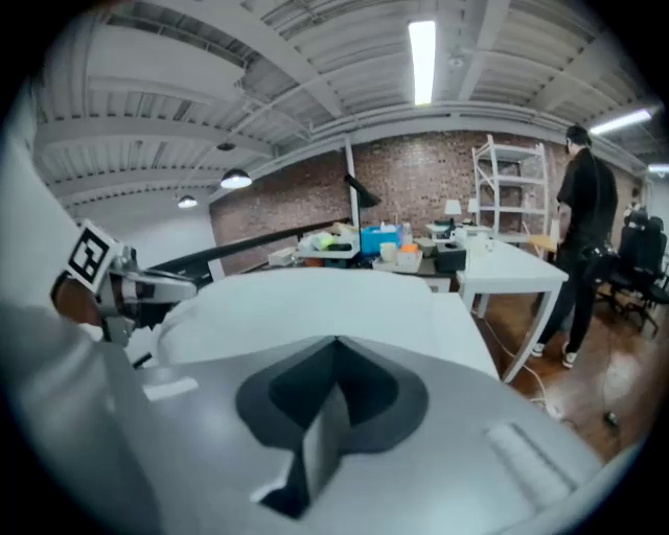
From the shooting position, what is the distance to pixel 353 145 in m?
2.544

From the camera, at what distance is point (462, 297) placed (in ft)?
1.814

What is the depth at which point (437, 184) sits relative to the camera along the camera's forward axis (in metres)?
2.192

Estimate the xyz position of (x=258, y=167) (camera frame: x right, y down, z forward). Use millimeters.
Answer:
(-1884, -2235, 3281)

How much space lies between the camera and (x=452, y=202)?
1.638 metres

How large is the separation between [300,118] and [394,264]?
3069 mm

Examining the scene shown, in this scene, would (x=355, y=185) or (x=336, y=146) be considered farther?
(x=336, y=146)

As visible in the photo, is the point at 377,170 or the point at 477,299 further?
the point at 377,170

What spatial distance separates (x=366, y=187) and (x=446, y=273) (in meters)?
2.492

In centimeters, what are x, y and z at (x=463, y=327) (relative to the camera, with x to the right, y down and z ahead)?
(30.9, 16.6, 30.4)

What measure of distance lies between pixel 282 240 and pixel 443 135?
158.25 inches

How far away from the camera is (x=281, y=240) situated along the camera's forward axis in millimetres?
3874

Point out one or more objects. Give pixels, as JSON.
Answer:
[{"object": "pillow", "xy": [336, 297]}]

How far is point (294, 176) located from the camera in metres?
3.209

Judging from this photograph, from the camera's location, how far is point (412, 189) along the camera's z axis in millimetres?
2387

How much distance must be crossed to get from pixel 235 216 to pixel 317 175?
3.151 m

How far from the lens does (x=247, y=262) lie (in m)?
4.788

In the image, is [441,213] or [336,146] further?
[336,146]
